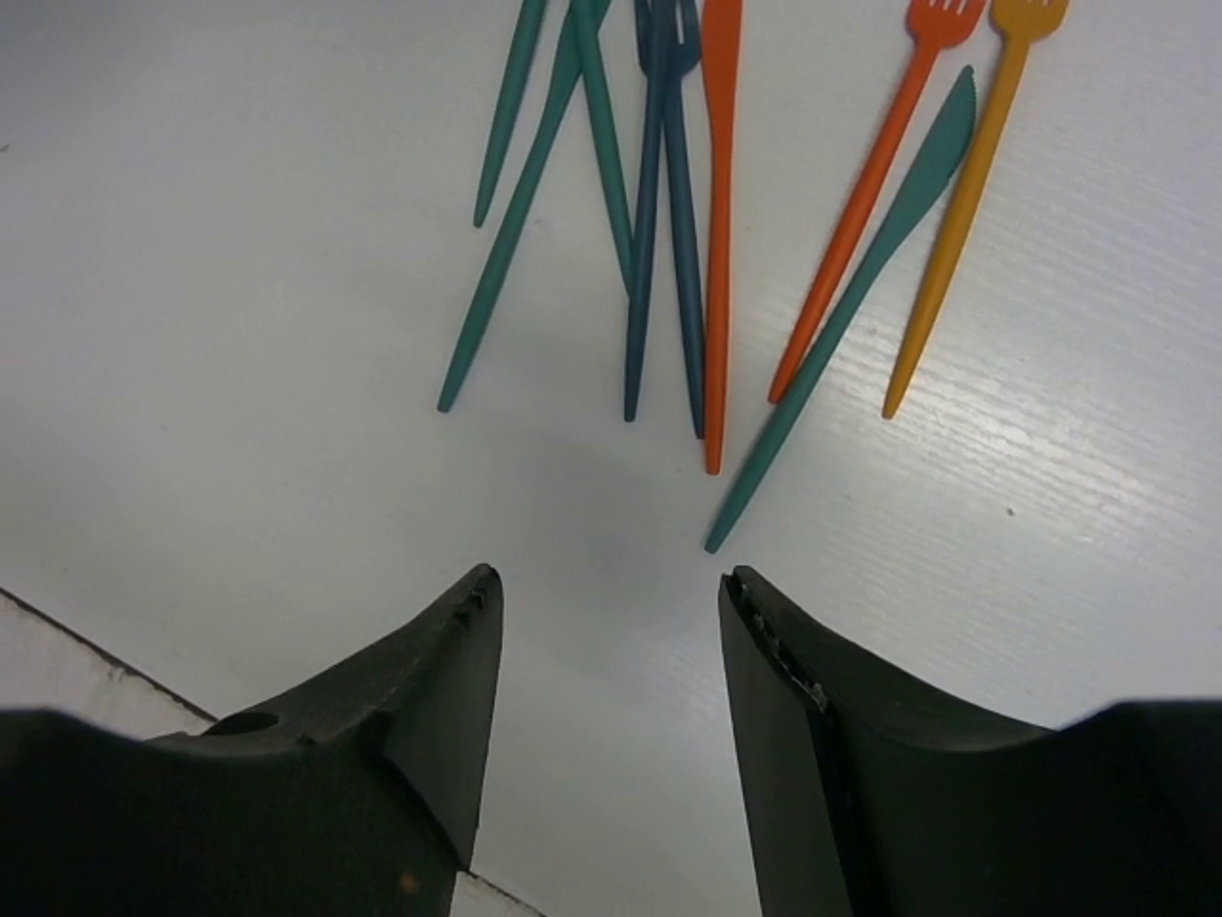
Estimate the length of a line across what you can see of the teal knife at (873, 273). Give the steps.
Physical span: about 17.5 cm
Edge pixels: (726, 537), (975, 92)
Apparent span = sqrt((975 - 726)^2 + (537 - 92)^2) = 510 px
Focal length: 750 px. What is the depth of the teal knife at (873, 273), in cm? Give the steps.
Distance = focal length * physical span / apparent span = 750 * 17.5 / 510 = 25.7 cm
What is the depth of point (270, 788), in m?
0.050
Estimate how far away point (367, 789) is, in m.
0.068
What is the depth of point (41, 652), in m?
0.353
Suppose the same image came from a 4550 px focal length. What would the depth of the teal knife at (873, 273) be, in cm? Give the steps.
Distance = focal length * physical span / apparent span = 4550 * 17.5 / 510 = 156.1 cm
